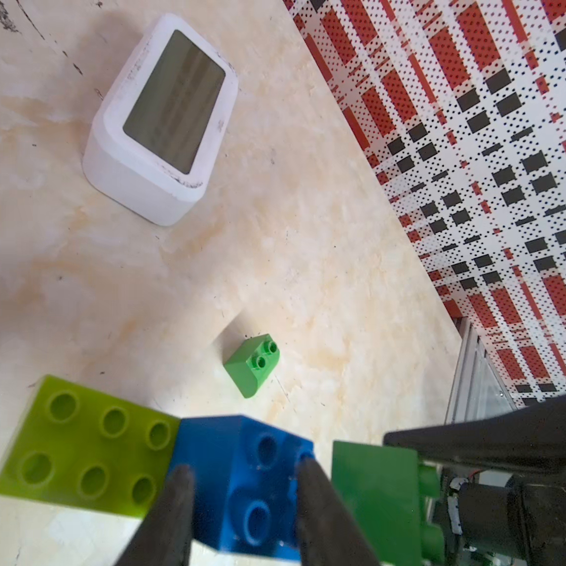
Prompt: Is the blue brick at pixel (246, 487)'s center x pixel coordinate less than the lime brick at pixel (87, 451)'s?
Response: no

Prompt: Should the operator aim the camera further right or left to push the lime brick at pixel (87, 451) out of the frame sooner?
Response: right

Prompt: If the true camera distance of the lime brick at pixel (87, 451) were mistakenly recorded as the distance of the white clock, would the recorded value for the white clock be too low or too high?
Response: too low

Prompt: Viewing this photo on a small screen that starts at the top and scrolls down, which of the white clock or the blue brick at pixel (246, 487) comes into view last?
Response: the blue brick

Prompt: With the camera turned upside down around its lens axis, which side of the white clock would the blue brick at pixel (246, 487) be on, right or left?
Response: left

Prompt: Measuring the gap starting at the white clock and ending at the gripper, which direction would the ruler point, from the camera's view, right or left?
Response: right

